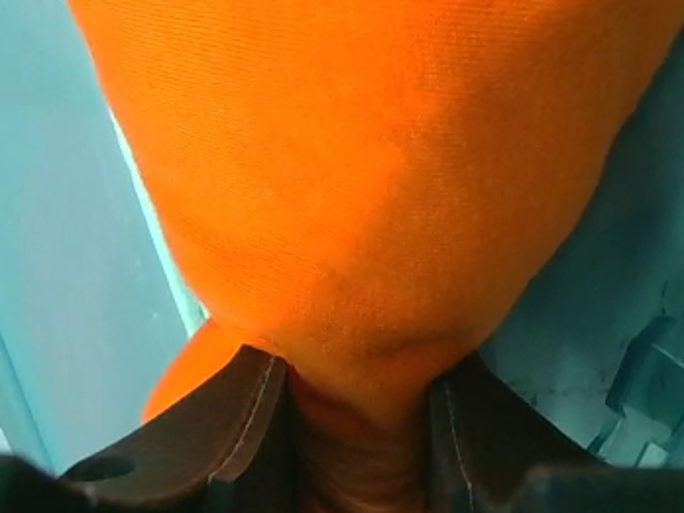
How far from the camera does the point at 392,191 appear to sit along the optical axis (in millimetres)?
88

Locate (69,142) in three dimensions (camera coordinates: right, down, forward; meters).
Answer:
(-0.095, -0.040, 0.276)

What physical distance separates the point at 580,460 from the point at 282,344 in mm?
42

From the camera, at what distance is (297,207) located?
9.2 cm

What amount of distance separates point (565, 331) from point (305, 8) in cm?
8.8

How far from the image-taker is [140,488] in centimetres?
6.7

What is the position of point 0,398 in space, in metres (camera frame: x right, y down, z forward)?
(-0.127, 0.053, 0.301)

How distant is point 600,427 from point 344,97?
0.089 meters

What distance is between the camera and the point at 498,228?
9.3cm

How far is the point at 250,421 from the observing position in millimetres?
92

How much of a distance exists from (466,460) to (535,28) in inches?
1.76

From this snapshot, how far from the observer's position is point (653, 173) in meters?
0.114

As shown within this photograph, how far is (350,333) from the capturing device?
9.7 cm

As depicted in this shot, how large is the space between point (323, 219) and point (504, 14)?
0.031 metres

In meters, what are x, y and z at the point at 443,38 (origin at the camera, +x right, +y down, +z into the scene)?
(0.011, -0.023, 0.079)

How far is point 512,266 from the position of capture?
9.9 centimetres

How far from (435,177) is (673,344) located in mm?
52

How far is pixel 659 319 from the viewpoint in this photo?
0.119 meters
